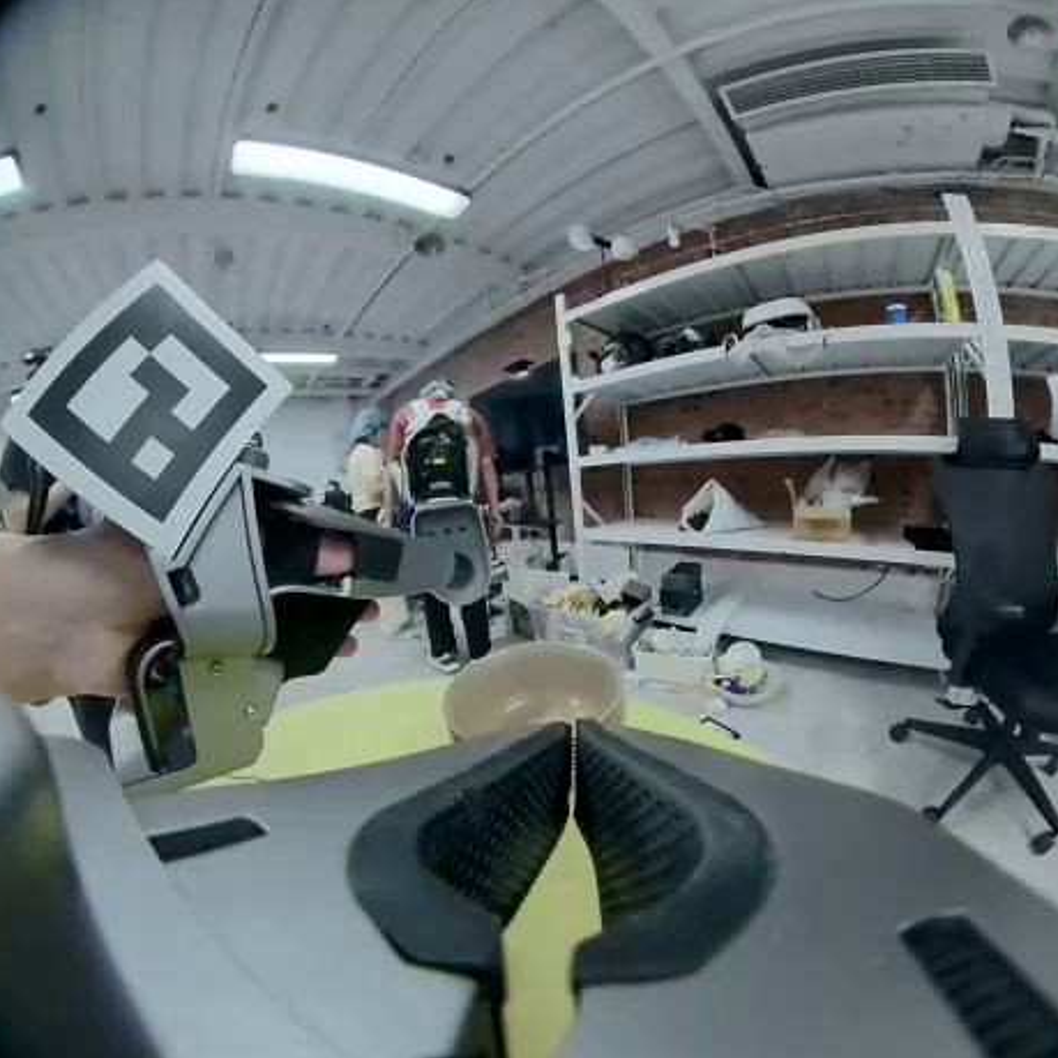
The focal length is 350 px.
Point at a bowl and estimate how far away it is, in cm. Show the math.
Location: (531, 683)
Endpoints: (446, 695), (618, 679)
Apparent size = sqrt((618 - 446)**2 + (695 - 679)**2) = 173 px
Actual size ~ 12.2 cm
Depth = focal length * actual size / apparent size = 350 * 12.2 / 173 = 24.7 cm
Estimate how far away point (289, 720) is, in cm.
29.8
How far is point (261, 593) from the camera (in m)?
0.10
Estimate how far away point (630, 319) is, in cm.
191.2
